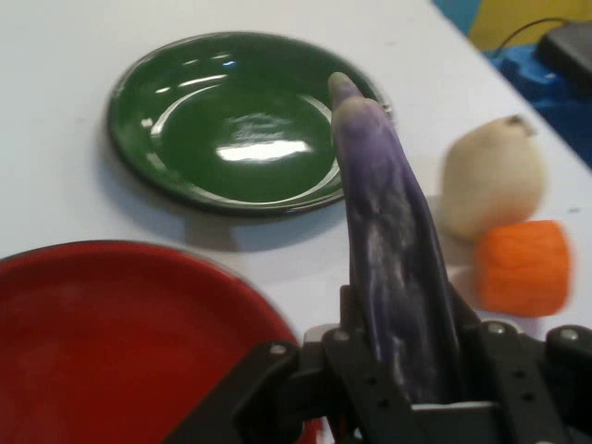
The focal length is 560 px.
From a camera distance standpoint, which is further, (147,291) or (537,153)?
(537,153)

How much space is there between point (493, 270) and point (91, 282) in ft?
0.79

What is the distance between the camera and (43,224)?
37.6 centimetres

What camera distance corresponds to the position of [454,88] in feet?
1.80

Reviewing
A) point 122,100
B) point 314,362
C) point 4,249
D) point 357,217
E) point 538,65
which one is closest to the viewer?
point 314,362

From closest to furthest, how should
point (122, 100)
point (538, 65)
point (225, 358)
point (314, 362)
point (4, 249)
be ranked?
1. point (314, 362)
2. point (225, 358)
3. point (4, 249)
4. point (122, 100)
5. point (538, 65)

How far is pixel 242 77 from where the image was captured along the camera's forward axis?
1.642 ft

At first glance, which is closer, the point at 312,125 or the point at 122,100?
the point at 122,100

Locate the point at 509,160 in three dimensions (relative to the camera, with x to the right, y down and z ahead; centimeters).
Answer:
(13.6, -3.9, 36.1)

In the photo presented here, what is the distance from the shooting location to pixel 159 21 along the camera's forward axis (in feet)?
1.83

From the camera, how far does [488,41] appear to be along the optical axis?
4.239 ft

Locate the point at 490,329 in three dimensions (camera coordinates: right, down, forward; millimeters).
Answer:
(46, 26, 134)

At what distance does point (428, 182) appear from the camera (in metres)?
0.45

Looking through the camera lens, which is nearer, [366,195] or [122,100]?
[366,195]

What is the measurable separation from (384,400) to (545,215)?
0.39 meters

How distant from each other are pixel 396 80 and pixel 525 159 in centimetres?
21.3

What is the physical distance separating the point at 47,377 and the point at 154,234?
0.11 meters

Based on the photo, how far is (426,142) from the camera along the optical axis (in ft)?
1.60

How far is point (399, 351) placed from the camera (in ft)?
0.51

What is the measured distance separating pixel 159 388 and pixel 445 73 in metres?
0.42

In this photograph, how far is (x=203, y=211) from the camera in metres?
0.40

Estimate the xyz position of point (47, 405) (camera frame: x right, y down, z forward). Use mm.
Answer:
(-131, 97, 298)

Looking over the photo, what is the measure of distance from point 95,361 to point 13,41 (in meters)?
0.34
